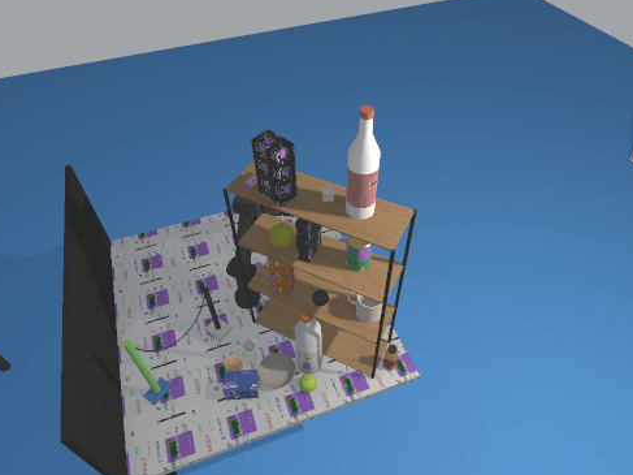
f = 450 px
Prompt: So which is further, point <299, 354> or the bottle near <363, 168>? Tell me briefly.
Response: The farther one is point <299, 354>.

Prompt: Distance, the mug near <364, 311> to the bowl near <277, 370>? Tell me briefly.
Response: approx 0.42m

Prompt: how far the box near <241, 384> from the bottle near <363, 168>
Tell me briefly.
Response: ~0.89m

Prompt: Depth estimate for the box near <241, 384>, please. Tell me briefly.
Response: Approximately 1.54m.

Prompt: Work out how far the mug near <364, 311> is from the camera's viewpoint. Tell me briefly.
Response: About 1.45m.

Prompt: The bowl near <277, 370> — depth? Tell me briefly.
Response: Its depth is about 1.64m.

